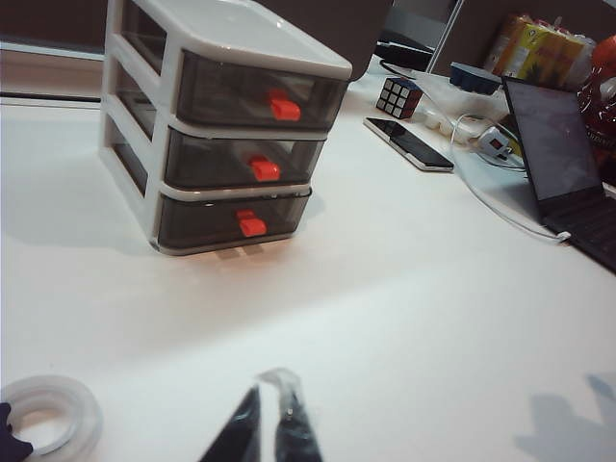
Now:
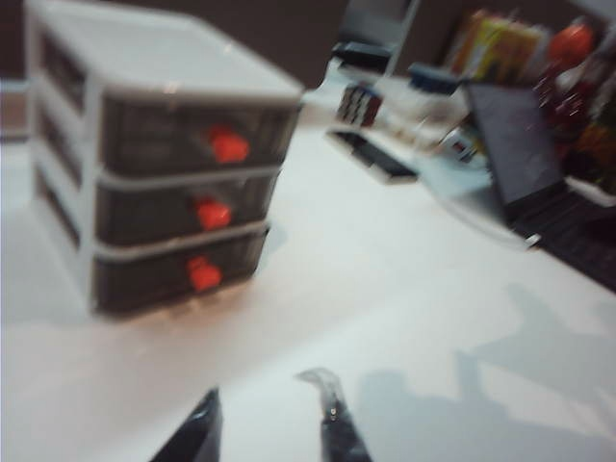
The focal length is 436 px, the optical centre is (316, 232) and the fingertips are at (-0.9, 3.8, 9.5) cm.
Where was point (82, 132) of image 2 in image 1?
[158, 84]
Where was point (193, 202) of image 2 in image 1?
[248, 157]
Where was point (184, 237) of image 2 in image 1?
[237, 187]
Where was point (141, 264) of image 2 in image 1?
[199, 206]
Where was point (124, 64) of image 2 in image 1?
[200, 26]
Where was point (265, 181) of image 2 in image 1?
[311, 148]
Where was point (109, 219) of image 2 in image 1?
[175, 163]
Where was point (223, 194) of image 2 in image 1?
[273, 154]
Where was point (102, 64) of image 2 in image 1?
[182, 24]
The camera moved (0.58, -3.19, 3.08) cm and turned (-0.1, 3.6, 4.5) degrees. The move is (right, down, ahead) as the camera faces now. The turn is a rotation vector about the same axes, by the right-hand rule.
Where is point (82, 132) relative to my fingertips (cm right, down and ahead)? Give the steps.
Match in image 1: (158, 84)
Lens distortion: small
With the camera's turn undone = (158, 84) rotated by (0.1, -3.6, -4.5) degrees = (115, 94)
Shift in y = 94 - 132 = -38 px
Pixels from centre = 94 - 232 = -138 px
Depth = (focal length · move down - pixels from centre · move ahead) / shift = (436 · (-3.19) - (-138) · 3.08) / (-38) = (-1390.84 - (-425.04)) / (-38) = -965.8 / (-38) = 25.4 cm
Right of the camera = (x - centre x) · depth / focal length = (82 - 316) · 25.4 / 436 = -13.6 cm
Down from the camera = (y - centre y) · depth / focal length = (132 - 232) · 25.4 / 436 = -5.8 cm
Offset = (right, down, depth) - fingertips = (-13.6, -5.8, 25.4) - (-0.9, 3.8, 9.5) = (-12.7, -9.6, 15.9) cm
Between the fingers? no
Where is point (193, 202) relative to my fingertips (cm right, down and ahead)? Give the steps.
Match in image 1: (248, 157)
Lens distortion: small
With the camera's turn undone = (248, 157) rotated by (0.1, -3.6, -4.5) degrees = (214, 162)
Shift in y = 162 - 202 = -40 px
Pixels from centre = 162 - 232 = -70 px
Depth = (focal length · move down - pixels from centre · move ahead) / shift = (436 · (-3.19) - (-70) · 3.08) / (-40) = (-1390.84 - (-215.6)) / (-40) = -1175.24 / (-40) = 29.4 cm
Right of the camera = (x - centre x) · depth / focal length = (193 - 316) · 29.4 / 436 = -8.3 cm
Down from the camera = (y - centre y) · depth / focal length = (202 - 232) · 29.4 / 436 = -2.0 cm
Offset = (right, down, depth) - fingertips = (-8.3, -2.0, 29.4) - (-0.9, 3.8, 9.5) = (-7.4, -5.8, 19.9) cm
Between the fingers? no
